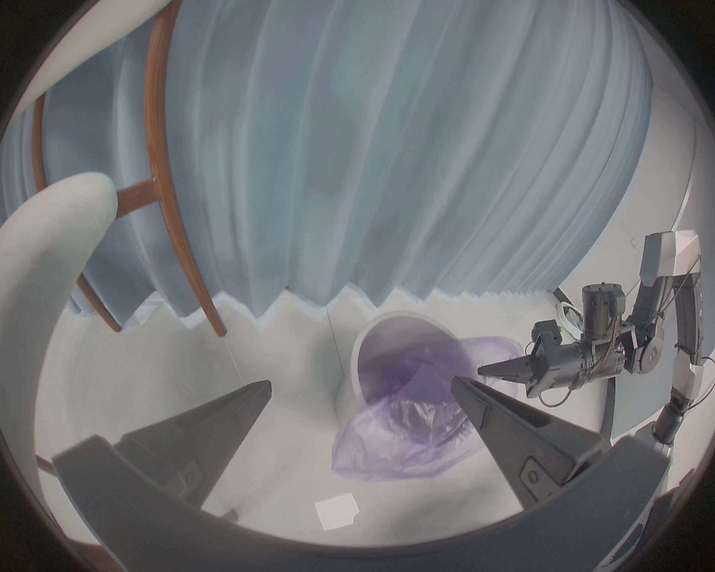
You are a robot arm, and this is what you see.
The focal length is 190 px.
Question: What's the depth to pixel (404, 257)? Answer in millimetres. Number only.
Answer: 484

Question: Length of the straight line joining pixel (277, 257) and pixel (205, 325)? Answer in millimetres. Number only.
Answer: 280

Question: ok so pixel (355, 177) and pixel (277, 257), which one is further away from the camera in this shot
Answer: pixel (277, 257)

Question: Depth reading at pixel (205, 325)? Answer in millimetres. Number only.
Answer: 430

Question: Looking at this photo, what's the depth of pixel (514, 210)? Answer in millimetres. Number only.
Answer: 517

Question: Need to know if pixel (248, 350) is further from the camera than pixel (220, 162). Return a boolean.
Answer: true

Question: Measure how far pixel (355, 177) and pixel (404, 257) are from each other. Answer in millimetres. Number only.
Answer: 242

